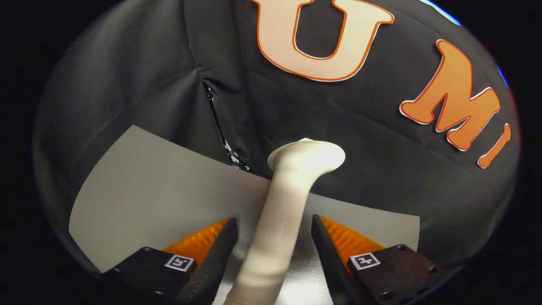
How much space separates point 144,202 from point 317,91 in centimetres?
50.7

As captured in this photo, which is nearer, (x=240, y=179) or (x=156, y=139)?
(x=240, y=179)

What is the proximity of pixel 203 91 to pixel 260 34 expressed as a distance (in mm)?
359

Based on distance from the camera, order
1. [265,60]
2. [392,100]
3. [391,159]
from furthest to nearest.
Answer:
[391,159]
[265,60]
[392,100]

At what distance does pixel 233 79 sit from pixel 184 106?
0.730 feet

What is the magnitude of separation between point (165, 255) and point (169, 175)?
0.449ft

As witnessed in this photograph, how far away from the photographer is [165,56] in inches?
14.62

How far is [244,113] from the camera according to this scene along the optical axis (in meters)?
0.696

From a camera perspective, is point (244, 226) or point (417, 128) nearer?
point (244, 226)

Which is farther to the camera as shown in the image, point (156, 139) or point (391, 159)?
point (391, 159)

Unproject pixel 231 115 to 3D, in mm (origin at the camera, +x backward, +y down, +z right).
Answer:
(-730, -193, -180)

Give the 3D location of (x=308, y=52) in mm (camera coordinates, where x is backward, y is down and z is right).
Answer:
(-365, -308, 98)

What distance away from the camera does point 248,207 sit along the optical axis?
6.67 inches

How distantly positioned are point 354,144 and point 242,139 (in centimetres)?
52.9

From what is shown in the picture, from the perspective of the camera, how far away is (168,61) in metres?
0.394

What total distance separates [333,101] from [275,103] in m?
0.207

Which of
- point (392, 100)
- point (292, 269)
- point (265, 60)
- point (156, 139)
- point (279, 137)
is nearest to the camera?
point (292, 269)

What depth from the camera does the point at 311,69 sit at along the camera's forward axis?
1.332 ft

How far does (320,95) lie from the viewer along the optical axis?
1.530 ft

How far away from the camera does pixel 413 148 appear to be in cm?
40.5

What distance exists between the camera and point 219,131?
81.7cm

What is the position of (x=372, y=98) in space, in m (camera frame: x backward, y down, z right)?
(-0.385, -0.175, 0.283)

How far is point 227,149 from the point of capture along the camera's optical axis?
2.921 feet
